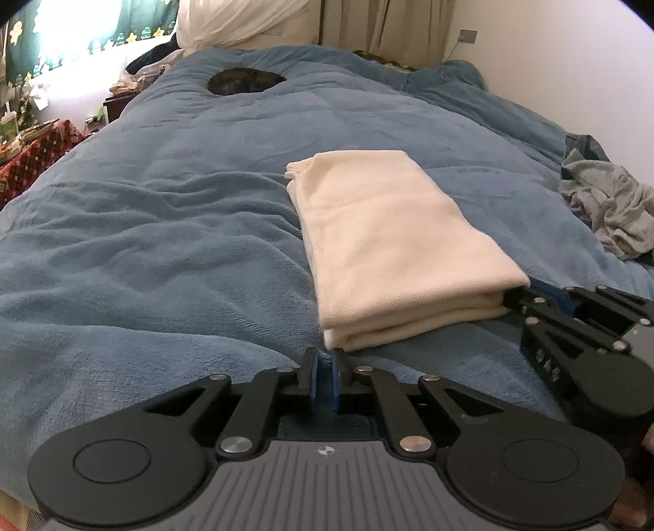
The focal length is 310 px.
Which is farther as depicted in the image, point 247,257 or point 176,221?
point 176,221

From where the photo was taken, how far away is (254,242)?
0.24 m

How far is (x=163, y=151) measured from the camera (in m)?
0.38

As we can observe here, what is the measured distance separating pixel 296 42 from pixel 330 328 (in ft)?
5.92

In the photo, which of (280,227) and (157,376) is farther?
(280,227)

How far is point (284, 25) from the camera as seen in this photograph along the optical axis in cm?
123.8

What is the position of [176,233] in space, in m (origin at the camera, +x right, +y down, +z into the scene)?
(-0.138, -0.045, 0.247)

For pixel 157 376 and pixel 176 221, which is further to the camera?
pixel 176 221

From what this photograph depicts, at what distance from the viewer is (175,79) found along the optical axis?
0.92 m

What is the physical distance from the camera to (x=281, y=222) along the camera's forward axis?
261 millimetres

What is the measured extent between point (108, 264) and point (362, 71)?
146.5cm

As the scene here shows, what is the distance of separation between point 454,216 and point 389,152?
0.11 metres

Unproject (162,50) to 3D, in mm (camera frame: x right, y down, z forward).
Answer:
(-979, -1373, 1175)

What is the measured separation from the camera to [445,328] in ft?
0.55

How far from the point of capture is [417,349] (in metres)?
0.16

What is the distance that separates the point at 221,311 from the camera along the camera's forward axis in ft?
0.61

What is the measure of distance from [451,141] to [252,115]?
386 millimetres
